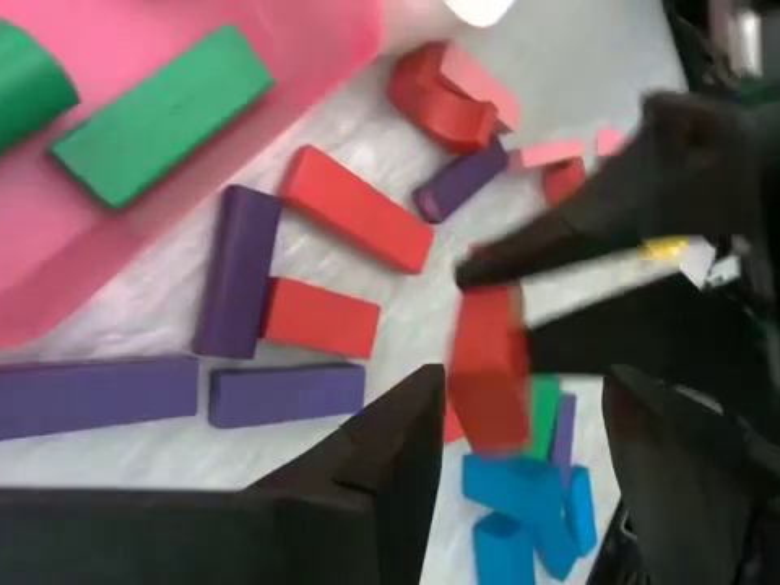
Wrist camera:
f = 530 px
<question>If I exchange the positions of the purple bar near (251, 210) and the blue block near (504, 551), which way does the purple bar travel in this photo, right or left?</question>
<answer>right</answer>
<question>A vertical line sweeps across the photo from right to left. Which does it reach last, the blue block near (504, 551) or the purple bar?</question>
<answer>the purple bar</answer>
